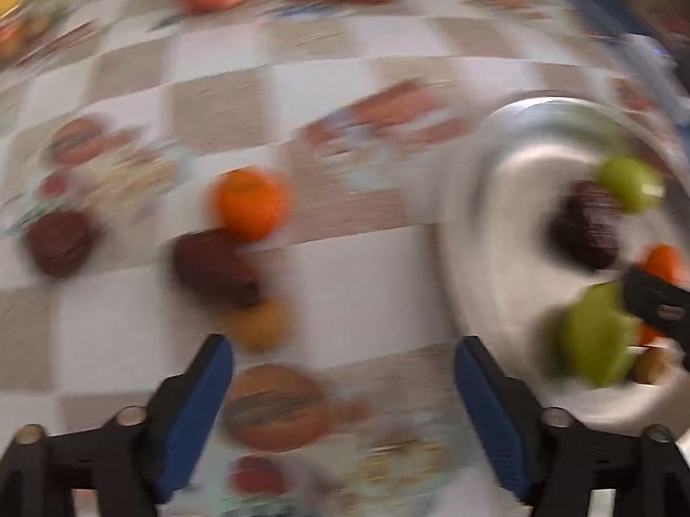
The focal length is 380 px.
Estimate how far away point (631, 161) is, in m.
0.186
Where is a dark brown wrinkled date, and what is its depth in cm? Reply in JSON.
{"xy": [210, 266], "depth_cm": 14.1}
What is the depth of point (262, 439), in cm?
14.6
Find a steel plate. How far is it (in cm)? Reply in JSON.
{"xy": [512, 286], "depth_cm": 18.2}
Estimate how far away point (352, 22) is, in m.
0.256
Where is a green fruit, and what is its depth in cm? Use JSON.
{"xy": [632, 182], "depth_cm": 18.1}
